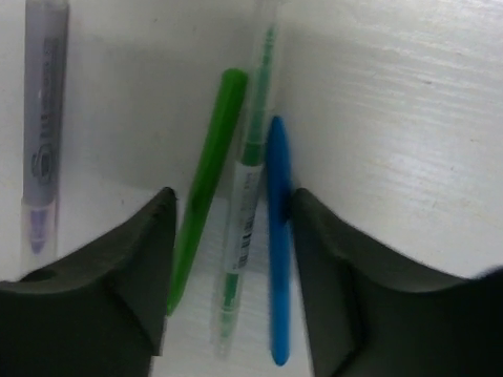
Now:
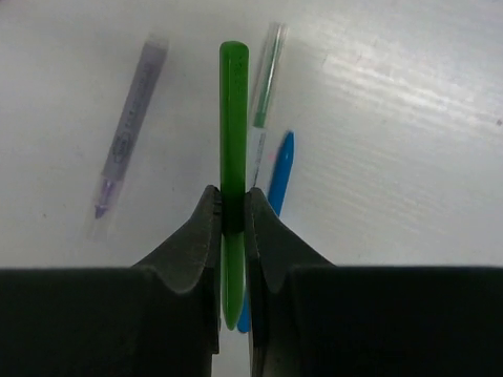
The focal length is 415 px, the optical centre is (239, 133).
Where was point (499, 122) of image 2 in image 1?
out of view
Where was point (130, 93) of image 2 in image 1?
[32, 82]
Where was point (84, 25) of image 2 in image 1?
out of view
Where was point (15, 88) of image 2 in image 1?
out of view
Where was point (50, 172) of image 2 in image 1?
out of view
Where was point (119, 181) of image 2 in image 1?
[52, 201]
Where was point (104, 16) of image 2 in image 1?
out of view
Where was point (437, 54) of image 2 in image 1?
out of view
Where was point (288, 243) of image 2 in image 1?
on the gripper
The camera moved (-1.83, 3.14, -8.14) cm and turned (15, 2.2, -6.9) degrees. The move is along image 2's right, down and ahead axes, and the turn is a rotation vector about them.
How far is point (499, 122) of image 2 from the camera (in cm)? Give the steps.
In image 1: out of view, so can't triangulate
Depth ~ 20.1 cm
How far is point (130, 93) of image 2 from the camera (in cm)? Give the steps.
In image 1: (32, 82)
Lens distortion: small
With the camera's turn undone = (32, 82) rotated by (-15, -2.2, 6.9) degrees = (14, 165)
Parallax in x = 14 - 130 = -116 px
Pixels from centre = 14 - 239 = -225 px
Depth = (focal length * move right - pixels from centre * move ahead) / parallax = (415 * (-1.83) - (-225) * (-8.14)) / (-116) = (-759.45 - 1831.5) / (-116) = -2590.95 / (-116) = 22.3 cm
